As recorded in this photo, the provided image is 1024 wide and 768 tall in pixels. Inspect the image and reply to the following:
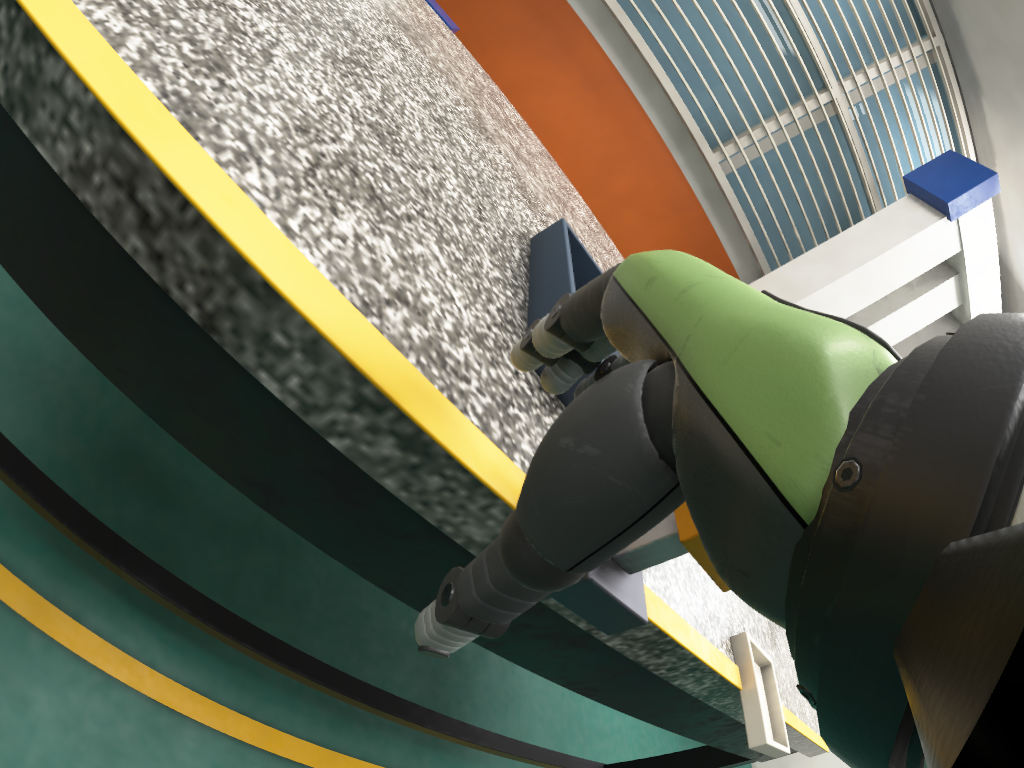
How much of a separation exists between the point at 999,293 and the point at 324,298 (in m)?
3.637

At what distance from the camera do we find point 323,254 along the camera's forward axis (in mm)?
229

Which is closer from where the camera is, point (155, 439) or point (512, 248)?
point (512, 248)

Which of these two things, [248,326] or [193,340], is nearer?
[248,326]

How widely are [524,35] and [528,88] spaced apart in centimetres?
30.6

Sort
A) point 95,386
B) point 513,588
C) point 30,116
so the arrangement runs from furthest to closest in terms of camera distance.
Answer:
point 95,386, point 30,116, point 513,588

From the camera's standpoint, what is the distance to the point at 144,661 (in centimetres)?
64.7

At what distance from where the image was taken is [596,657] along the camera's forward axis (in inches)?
17.38

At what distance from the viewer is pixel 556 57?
93.94 inches

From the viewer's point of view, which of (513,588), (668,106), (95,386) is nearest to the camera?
(513,588)

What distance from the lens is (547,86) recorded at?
8.174ft

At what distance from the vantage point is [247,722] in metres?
0.734

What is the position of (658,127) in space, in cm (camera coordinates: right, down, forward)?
(82.6, -144.6, 258.9)

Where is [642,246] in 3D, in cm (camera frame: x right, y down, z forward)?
(80.8, -85.1, 305.4)

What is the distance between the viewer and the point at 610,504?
9.2cm

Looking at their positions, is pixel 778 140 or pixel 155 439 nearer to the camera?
pixel 155 439

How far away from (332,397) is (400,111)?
1.033 feet

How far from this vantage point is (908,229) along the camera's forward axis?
2.080 m

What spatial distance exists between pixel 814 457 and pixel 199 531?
109.7 cm

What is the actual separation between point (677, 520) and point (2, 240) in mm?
416

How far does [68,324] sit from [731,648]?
2.220ft

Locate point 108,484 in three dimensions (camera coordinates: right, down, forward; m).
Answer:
(-0.754, 0.188, 0.748)

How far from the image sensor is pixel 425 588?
368mm
